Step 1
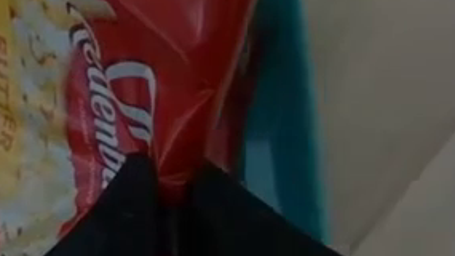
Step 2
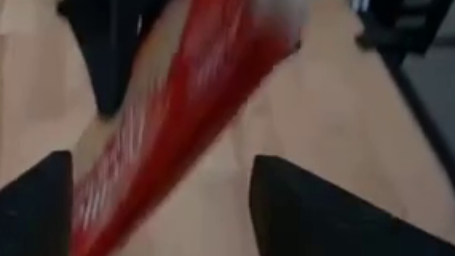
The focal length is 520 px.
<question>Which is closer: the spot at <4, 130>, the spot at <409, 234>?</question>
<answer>the spot at <409, 234></answer>
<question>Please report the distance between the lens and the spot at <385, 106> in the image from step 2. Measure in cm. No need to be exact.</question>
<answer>about 62 centimetres</answer>
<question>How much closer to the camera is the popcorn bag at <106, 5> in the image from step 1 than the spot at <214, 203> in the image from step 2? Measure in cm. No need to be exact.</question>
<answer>41 centimetres</answer>
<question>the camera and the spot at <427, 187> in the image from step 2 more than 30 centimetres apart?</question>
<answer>yes</answer>
